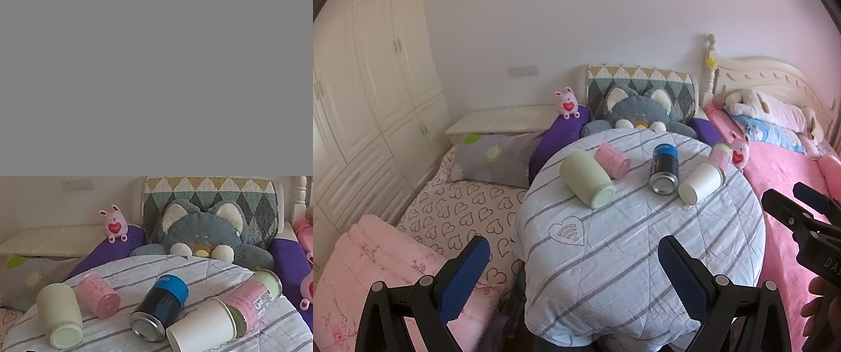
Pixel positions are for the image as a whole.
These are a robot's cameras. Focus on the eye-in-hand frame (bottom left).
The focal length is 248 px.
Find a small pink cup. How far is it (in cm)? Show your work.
Position in the image: (98, 295)
Edges: (81, 279), (115, 313)
Size in the image = √((115 − 81)² + (313 − 279)²) = 48 px
Physical size ≈ 9.1 cm
Distance from the camera = focal length × physical size / size in the image = 248 × 9.1 / 48 = 47.0 cm
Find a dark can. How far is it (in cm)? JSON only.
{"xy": [160, 309], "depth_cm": 38.3}
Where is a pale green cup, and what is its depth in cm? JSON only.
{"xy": [60, 315], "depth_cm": 39.5}
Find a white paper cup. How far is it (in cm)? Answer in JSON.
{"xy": [200, 333], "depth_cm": 33.7}
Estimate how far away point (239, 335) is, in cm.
34.8
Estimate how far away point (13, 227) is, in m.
1.964
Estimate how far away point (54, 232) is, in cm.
169.3
